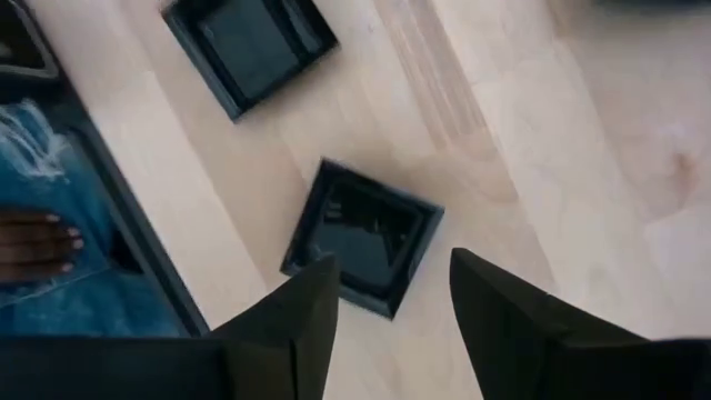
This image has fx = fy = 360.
The small glossy black square plate at pixel <363, 236> is how far from the camera (inches)?
=> 7
Point <129, 207> is how far from the camera (inches)?
=> 8
Point <181, 71> is how far from the camera (inches)?
=> 7
Point <496, 106> is how far from the camera (inches)?
=> 7
Point <102, 45> is how far from the camera (inches)?
=> 7
Point <421, 221> is how far from the camera (inches)?
=> 7
Estimate how far from the lens point <296, 218> is. Answer in inches.
=> 7
